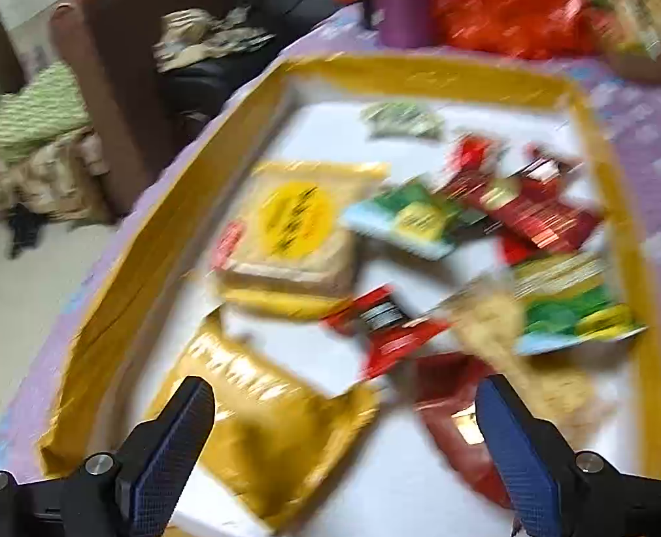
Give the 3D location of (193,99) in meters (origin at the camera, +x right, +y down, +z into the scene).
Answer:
(-0.442, -0.541, 1.167)

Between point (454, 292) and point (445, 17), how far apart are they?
0.340m

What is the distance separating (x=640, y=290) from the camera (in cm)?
12.8

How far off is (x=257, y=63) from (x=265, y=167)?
44.87 inches

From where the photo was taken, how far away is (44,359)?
0.637 feet

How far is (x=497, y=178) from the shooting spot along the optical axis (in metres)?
0.196

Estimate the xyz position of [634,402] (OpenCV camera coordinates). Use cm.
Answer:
(12.0, 5.3, 12.0)

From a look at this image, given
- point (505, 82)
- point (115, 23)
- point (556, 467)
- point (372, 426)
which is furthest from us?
point (115, 23)

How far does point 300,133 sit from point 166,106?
1180mm

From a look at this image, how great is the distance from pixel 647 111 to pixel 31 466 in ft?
1.731

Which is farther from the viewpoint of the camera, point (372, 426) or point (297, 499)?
point (372, 426)

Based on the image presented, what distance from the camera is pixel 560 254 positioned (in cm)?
15.6

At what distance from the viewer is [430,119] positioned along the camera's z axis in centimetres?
26.8

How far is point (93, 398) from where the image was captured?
156mm

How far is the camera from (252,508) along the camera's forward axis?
0.410ft

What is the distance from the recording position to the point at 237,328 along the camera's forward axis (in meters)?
0.191

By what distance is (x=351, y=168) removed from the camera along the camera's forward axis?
233 mm

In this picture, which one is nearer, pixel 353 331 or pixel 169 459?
pixel 169 459

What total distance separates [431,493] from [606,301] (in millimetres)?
101

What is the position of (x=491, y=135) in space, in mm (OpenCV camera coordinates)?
(114, -95, 261)

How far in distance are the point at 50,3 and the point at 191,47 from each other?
1.857m

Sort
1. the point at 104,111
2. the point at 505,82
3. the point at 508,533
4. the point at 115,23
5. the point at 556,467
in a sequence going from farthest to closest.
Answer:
the point at 104,111 > the point at 115,23 > the point at 505,82 > the point at 508,533 > the point at 556,467

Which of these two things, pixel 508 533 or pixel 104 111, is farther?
pixel 104 111
